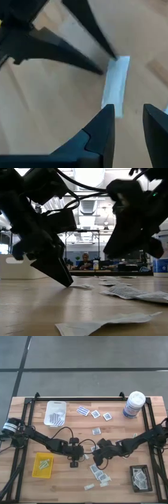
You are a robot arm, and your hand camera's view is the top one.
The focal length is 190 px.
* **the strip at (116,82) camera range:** 0.184m
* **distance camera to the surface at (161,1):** 0.181m
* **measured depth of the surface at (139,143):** 0.155m
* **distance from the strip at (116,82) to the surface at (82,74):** 0.043m
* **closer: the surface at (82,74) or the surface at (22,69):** The surface at (82,74)
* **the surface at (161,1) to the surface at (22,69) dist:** 0.190m
